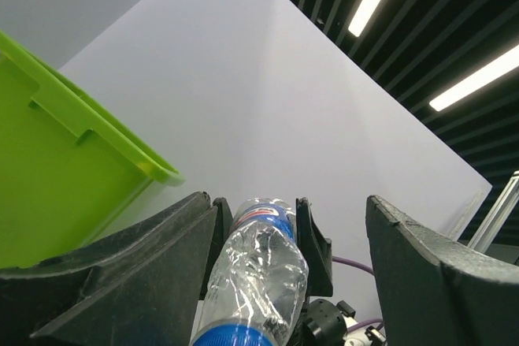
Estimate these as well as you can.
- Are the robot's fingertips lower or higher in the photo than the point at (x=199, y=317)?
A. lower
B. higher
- B
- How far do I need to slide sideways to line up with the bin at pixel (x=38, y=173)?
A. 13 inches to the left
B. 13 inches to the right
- A
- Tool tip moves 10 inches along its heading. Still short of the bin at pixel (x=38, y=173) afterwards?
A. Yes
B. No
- B
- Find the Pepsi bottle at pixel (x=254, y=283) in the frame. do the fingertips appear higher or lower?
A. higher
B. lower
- A
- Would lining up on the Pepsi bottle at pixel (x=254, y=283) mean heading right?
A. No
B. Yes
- A
